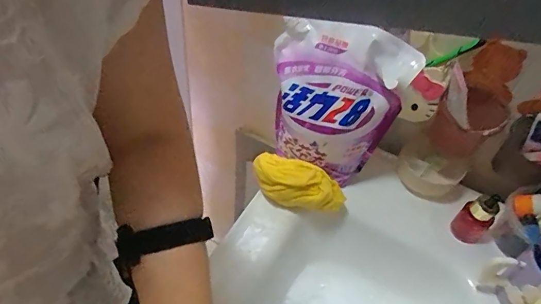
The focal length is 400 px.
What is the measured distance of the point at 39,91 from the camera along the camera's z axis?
219mm

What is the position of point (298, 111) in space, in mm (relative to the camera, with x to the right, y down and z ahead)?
(42, -63, 613)

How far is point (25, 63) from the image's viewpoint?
0.21 m

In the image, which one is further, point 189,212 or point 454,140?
point 454,140

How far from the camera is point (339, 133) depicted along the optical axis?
606 millimetres

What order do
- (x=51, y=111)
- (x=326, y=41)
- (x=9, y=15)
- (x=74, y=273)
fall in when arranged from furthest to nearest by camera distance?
(x=326, y=41)
(x=74, y=273)
(x=51, y=111)
(x=9, y=15)

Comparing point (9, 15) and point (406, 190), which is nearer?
point (9, 15)

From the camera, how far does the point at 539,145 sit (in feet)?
1.79

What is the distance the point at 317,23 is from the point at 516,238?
1.403ft

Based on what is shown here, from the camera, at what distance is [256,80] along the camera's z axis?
871mm

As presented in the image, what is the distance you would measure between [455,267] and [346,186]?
0.21m

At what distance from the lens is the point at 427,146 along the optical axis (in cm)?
69.2

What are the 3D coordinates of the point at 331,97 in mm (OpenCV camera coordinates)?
(90, -80, 591)

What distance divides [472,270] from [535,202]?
13.7cm

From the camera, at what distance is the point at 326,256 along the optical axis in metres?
0.66

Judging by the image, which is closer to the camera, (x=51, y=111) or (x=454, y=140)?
(x=51, y=111)

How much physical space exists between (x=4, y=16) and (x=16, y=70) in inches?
1.09

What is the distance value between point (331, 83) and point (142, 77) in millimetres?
328

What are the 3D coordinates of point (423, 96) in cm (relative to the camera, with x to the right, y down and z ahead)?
(23.2, -8.5, 61.0)

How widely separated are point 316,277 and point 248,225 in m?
0.14

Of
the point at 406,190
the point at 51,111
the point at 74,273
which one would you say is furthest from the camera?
the point at 406,190

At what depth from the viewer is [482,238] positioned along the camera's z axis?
2.089ft

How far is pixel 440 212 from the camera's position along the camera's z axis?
666 mm
